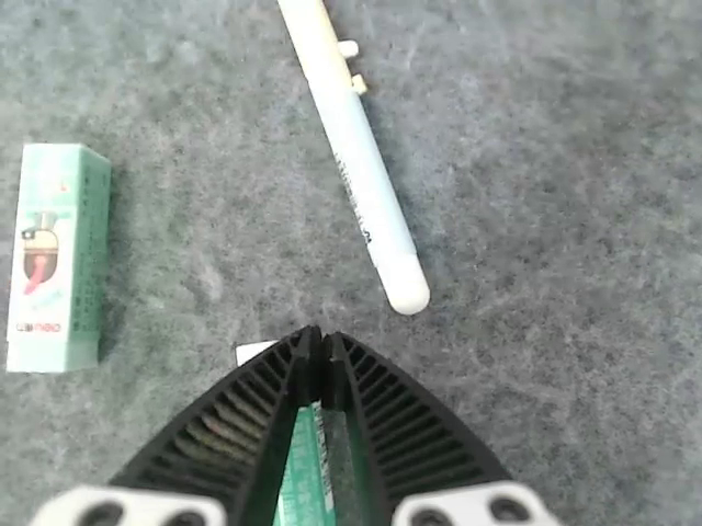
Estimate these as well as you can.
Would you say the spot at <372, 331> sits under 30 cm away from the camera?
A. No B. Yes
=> B
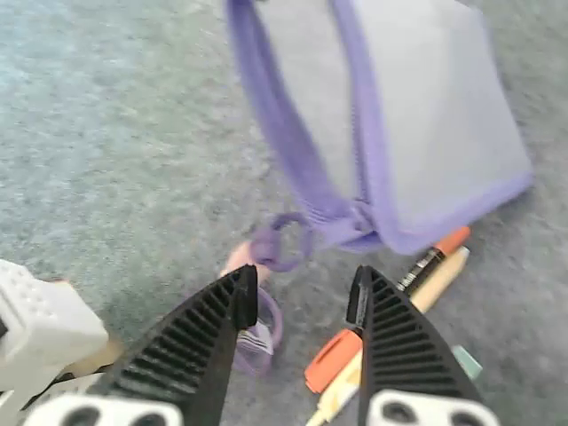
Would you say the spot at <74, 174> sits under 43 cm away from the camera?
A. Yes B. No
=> A
